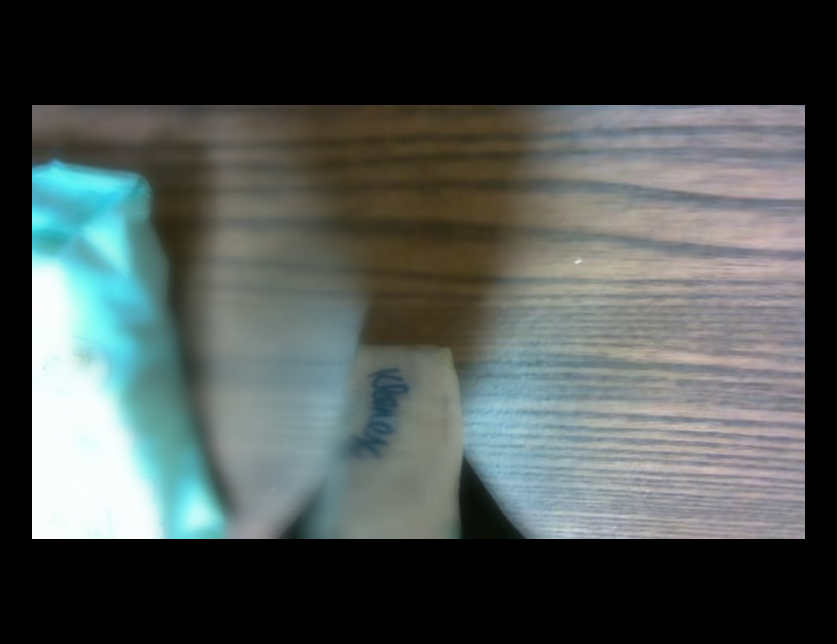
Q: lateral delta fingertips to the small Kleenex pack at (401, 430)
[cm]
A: left by 0.2 cm
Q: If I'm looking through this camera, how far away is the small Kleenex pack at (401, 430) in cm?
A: approximately 7.0 cm
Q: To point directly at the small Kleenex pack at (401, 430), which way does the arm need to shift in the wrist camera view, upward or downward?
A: up
